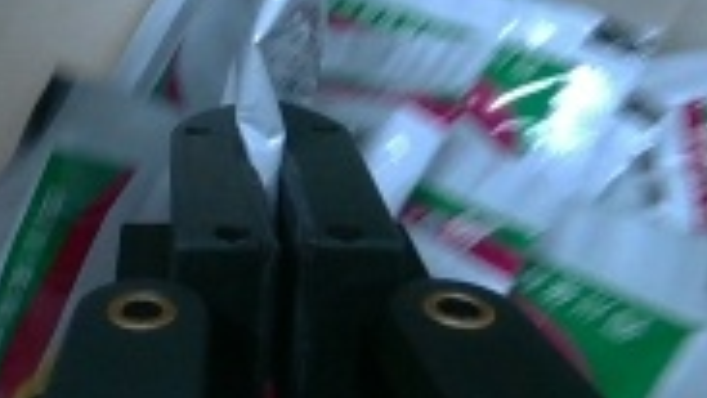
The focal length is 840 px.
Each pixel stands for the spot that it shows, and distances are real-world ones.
direct distance pixel (x=442, y=334)–pixel (x=573, y=152): 9.2 cm
pixel (x=573, y=152)/pixel (x=86, y=183) closer to camera: Pixel (x=86, y=183)
pixel (x=442, y=334) z-depth: 7.4 cm
